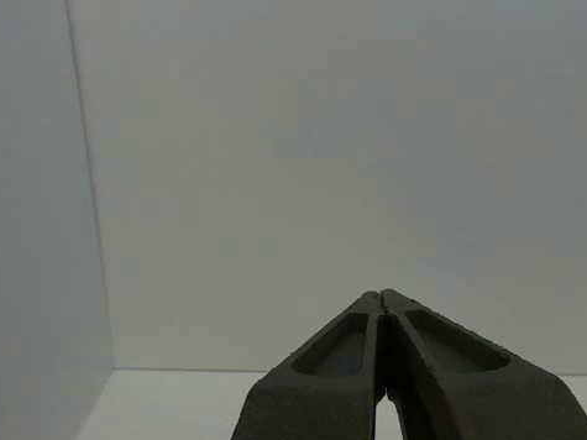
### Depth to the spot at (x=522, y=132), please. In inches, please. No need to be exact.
20 inches.

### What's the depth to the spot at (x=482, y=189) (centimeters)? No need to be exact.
55 centimeters.

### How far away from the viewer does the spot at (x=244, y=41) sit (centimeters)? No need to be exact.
53 centimeters.

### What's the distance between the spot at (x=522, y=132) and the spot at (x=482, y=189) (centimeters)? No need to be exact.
7 centimeters.

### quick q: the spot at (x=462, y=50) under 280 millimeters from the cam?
No.

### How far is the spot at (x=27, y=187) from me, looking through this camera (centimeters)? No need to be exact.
50 centimeters.

